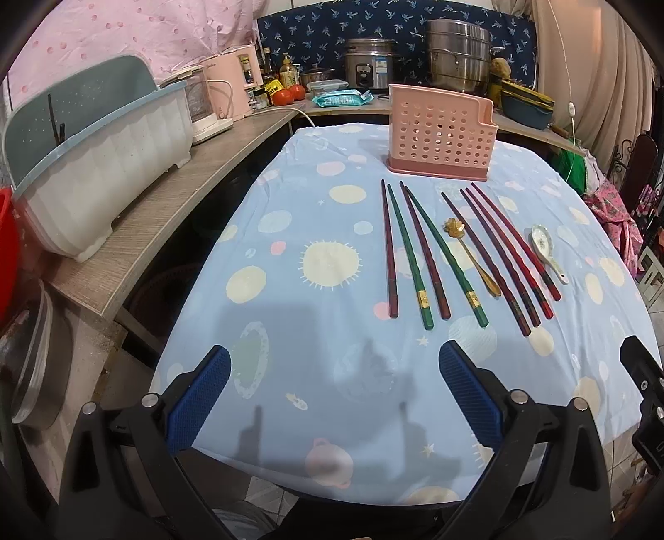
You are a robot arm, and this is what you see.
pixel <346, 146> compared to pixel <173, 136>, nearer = Pixel <173, 136>
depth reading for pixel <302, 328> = 22 centimeters
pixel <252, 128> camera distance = 54 centimeters
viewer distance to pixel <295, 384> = 19 centimeters
